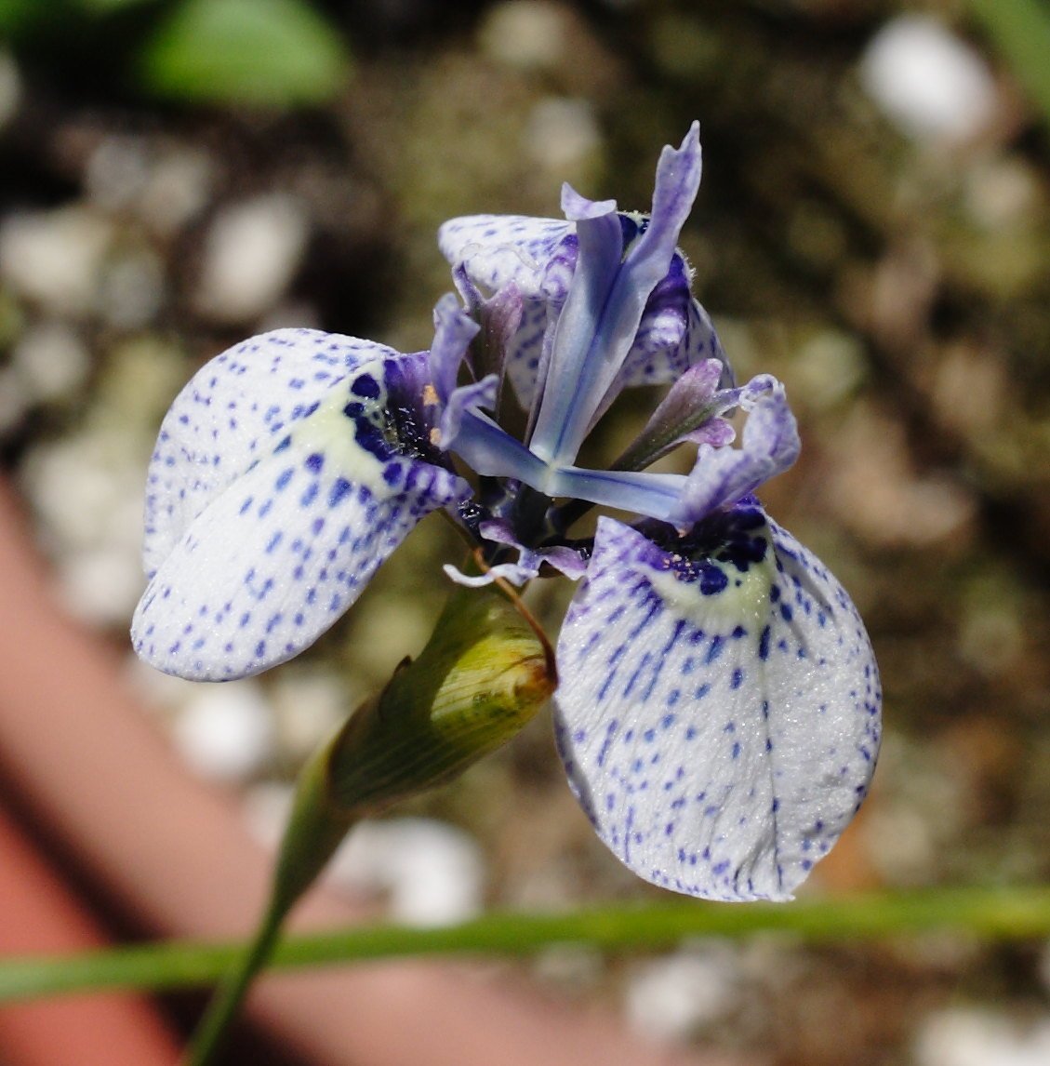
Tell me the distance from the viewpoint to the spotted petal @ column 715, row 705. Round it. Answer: 13cm.
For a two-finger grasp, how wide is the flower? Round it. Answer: 5cm.
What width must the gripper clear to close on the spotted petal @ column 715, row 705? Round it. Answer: 2cm.
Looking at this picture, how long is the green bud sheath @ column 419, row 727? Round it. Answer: 3cm.
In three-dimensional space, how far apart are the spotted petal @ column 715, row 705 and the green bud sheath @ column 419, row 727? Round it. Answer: 2cm.
